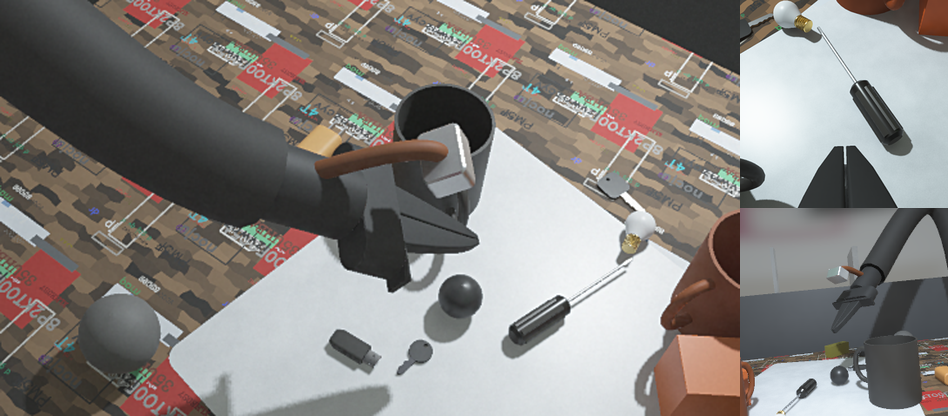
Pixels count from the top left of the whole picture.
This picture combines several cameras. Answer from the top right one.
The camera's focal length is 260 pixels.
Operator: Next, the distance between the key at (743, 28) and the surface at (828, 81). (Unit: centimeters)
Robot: 12.0
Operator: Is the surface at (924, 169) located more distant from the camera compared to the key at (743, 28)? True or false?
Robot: false
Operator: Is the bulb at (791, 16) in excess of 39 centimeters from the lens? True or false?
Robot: false
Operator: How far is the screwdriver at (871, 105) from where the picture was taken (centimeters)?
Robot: 22.1
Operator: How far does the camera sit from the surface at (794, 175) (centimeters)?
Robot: 22.0
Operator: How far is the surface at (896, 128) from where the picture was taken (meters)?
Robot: 0.210
